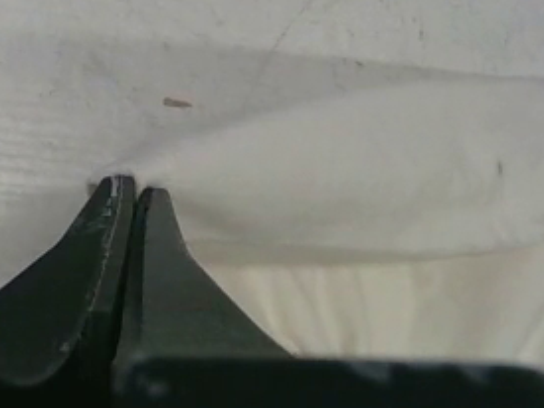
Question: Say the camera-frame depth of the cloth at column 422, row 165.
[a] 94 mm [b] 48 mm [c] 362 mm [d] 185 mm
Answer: [c]

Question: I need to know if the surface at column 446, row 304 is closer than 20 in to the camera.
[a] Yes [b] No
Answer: [a]

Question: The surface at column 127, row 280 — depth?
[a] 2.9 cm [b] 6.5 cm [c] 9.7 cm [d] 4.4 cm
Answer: [c]

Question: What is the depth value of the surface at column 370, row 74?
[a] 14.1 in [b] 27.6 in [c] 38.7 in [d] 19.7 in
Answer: [a]

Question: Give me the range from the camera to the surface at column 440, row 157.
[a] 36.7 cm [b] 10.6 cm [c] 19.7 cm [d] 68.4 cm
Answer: [a]

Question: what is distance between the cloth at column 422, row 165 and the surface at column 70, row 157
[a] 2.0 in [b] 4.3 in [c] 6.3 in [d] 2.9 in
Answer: [c]

